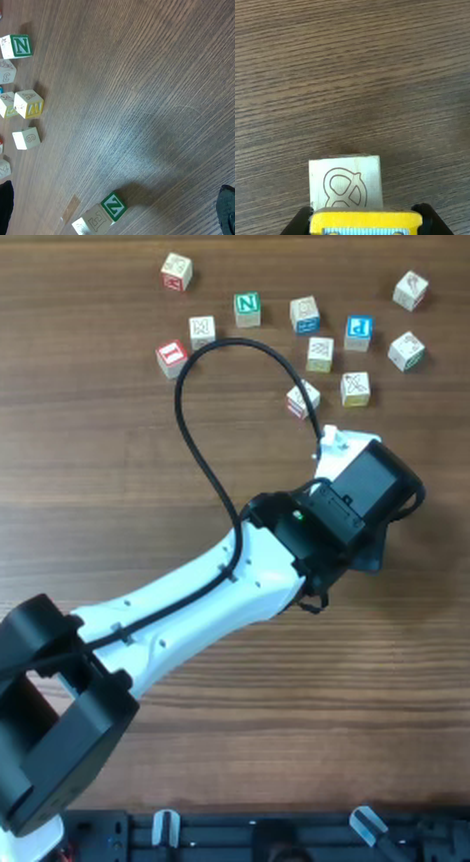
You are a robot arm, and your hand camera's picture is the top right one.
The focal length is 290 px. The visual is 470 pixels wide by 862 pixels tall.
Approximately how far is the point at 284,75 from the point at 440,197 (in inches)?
4.91

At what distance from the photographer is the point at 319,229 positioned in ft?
0.249

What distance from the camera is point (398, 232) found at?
0.076 m

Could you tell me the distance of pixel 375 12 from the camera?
7.47 inches

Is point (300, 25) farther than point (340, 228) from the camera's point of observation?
Yes

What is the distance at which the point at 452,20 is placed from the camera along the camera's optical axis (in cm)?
19.5

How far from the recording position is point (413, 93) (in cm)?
18.8

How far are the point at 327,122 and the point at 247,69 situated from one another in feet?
0.191

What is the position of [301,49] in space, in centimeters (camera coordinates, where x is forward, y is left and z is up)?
(18.3, 3.2, 4.2)

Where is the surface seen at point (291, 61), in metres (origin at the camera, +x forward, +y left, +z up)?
(0.182, 0.037, 0.035)

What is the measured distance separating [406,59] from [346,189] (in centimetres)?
10.5

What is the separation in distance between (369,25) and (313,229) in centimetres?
14.5

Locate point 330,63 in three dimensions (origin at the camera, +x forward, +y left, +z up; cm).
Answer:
(18.4, 1.4, 3.4)

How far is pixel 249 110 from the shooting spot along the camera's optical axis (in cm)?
17.7

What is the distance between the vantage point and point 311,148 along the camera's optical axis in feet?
0.585

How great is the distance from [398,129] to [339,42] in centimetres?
6.7

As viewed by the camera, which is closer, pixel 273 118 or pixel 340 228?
pixel 340 228

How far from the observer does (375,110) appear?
0.604 ft

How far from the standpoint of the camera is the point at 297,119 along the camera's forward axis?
179 millimetres

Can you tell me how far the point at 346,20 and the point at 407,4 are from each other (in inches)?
1.70
